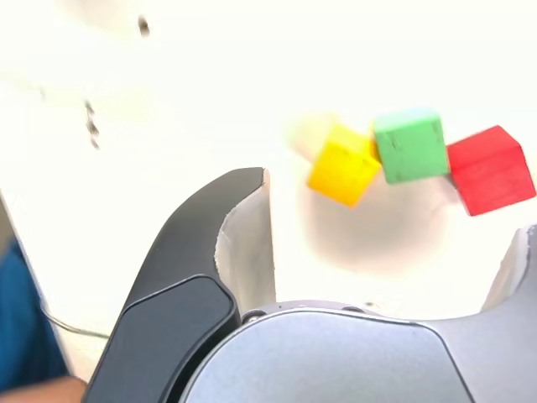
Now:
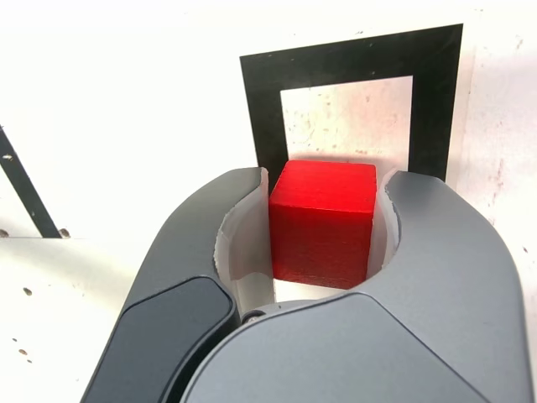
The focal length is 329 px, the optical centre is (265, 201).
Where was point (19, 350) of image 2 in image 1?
[89, 125]
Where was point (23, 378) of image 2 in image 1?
[75, 170]
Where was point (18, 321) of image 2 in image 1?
[108, 77]
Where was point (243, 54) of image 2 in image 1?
out of view
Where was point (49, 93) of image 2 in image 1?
out of view
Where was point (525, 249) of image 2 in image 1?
out of view
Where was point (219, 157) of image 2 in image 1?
out of view
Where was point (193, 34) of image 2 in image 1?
out of view
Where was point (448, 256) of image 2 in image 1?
out of view
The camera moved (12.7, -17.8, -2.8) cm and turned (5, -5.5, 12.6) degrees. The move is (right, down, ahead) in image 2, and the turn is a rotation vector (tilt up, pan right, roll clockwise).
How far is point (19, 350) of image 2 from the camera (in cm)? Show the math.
In image 1: (89, 125)
Lens distortion: small
With the camera's turn undone = (89, 125) rotated by (-5, 5.5, -12.6) degrees = (121, 192)
Shift in y = 192 − 350 = -158 px
Pixels from centre = 192 − 201 = -9 px
Depth = (focal length × move down − pixels from centre × move ahead) ÷ shift = (329 × (-17.8) − (-9) × (-2.8)) ÷ (-158) = (-5856.2 − 25.2) ÷ (-158) = -5881.4 ÷ (-158) = 37.2 cm
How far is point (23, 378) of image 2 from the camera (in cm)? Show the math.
In image 1: (75, 170)
Lens distortion: small
With the camera's turn undone = (75, 170) rotated by (-5, 5.5, -12.6) degrees = (116, 236)
Shift in y = 236 − 378 = -142 px
Pixels from centre = 236 − 201 = 35 px
Depth = (focal length × move down − pixels from centre × move ahead) ÷ shift = (329 × (-17.8) − 35 × (-2.8)) ÷ (-142) = (-5856.2 − (-98)) ÷ (-142) = -5758.2 ÷ (-142) = 40.6 cm
